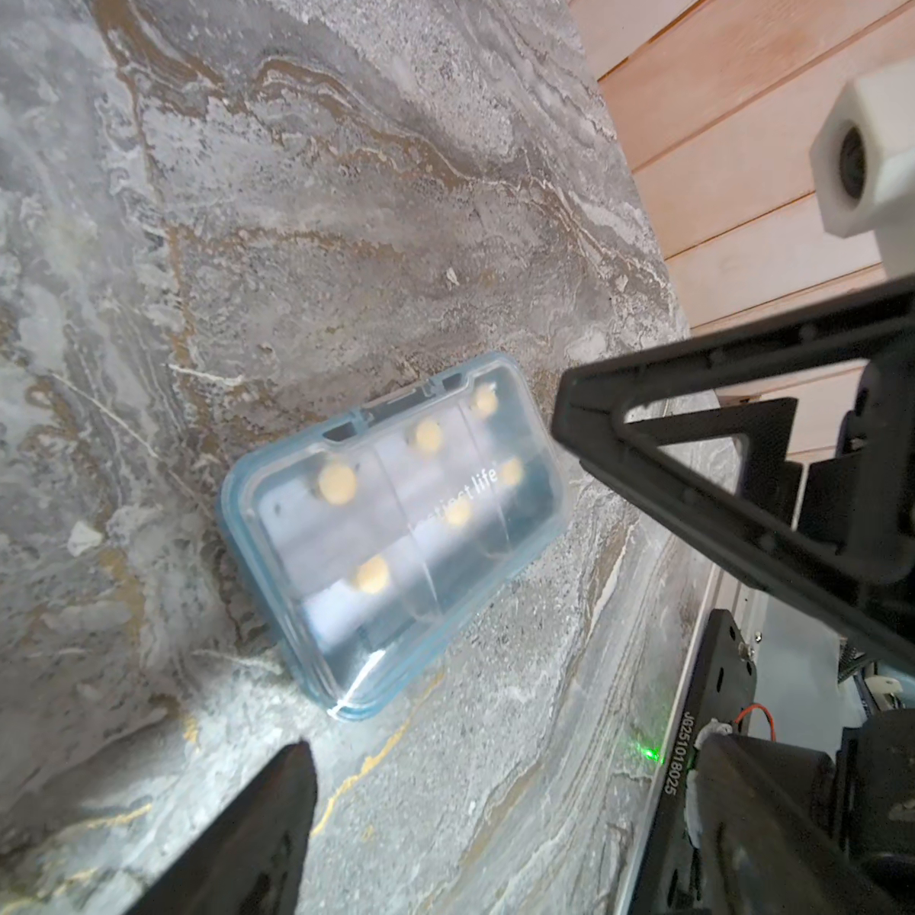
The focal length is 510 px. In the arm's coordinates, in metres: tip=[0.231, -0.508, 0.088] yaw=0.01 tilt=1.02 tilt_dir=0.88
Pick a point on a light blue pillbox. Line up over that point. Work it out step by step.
Light blue pillbox: pixel (395, 530)
Going straight down, the gripper lands at: (343, 713)
Gap right in the image ≈ 0.014 m
Gap up in the image ≈ 0.047 m
Image right, in the arm's axes = (cos(yaw), sin(yaw)) = (cos(0.01), sin(0.01)) = (1.000, 0.010)
Image up, in the arm's axes = (-sin(yaw), cos(yaw)) = (-0.010, 1.000)
Move = gap right * image right + gap up * image up = 0.014 * (1.000, 0.010) + 0.047 * (-0.010, 1.000) = (0.014, 0.047) m
New position = tip + move = (0.231, -0.508) + (0.014, 0.047) = (0.245, -0.461) m
Distance to move = sqrt(0.014^2 + 0.047^2) = 0.049 m
Lined up to begin with (within 0.02 m)? 0.049 >= 0.02, so no
